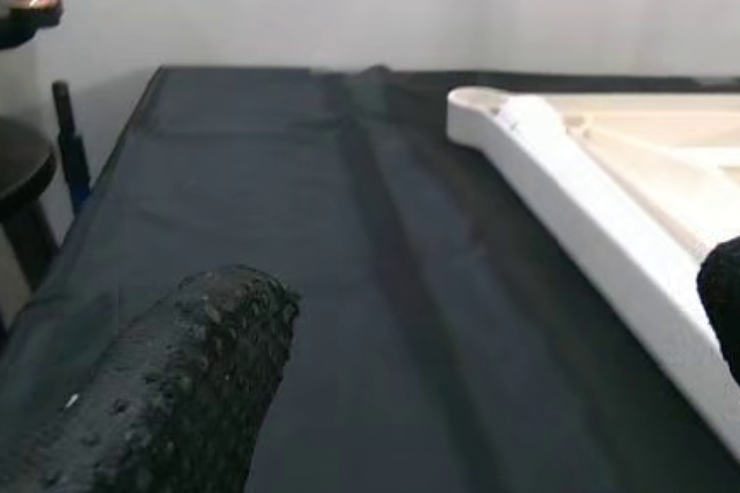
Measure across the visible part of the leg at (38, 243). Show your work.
Physical size ~ 3.7 cm
Edges: (16, 253), (54, 237)
Size in the image = sqrt((54 - 16)**2 + (253 - 237)**2) = 41 px
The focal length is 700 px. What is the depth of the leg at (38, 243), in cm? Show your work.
Distance from the camera = focal length * physical size / size in the image = 700 * 3.7 / 41 = 63.2 cm
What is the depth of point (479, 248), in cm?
40.9
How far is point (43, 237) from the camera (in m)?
0.63
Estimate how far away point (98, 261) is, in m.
0.36
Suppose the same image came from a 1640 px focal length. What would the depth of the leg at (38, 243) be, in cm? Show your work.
Distance from the camera = focal length * physical size / size in the image = 1640 * 3.7 / 41 = 148.0 cm
